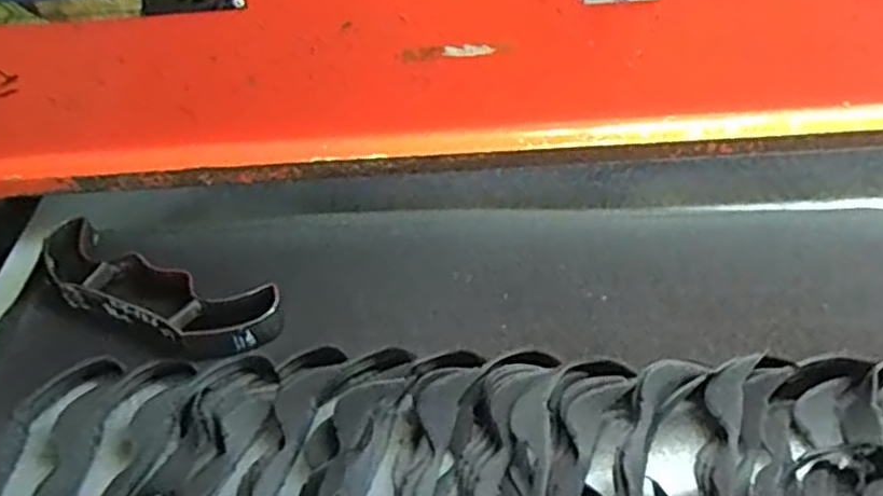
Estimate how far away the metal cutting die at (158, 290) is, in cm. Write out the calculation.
Edge pixels: (42, 254), (279, 335)
True size ≈ 21.5 cm
Size in pixels = √((279 − 42)² + (335 − 254)²) = 250 px
Focal length ≈ 760 px
Depth = focal length × true size / size in pixels = 760 × 21.5 / 250 = 65.4 cm
